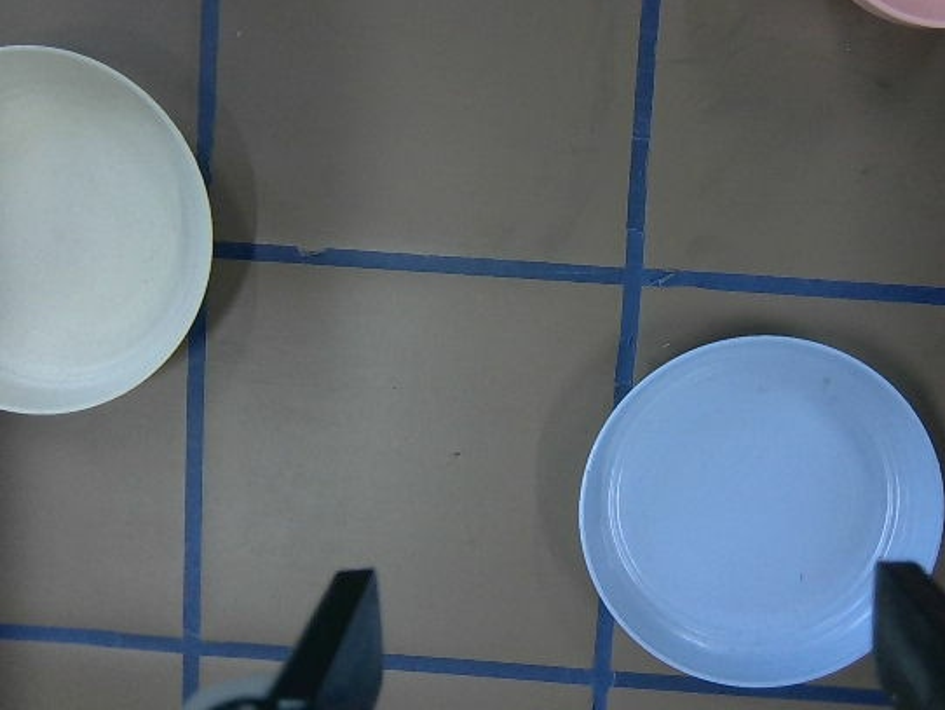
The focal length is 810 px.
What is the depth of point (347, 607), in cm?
13.0
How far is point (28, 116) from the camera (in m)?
0.453
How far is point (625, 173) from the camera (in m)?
0.457
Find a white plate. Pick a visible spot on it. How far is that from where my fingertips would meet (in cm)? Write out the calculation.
Where the fingertips would meet: at (621, 583), depth ≈ 16.0 cm
White plate: at (761, 470), depth ≈ 46.8 cm
Ahead = object depth − fingertip depth = 46.8 − 16.0 = 30.8 cm
Right of the fingertips ≈ 10.3 cm
Down from the fingertips ≈ 4.5 cm
Straight-line distance = √(ahead² + right² + down²) = √(30.8² + 10.3² + 4.5²) = 32.8 cm
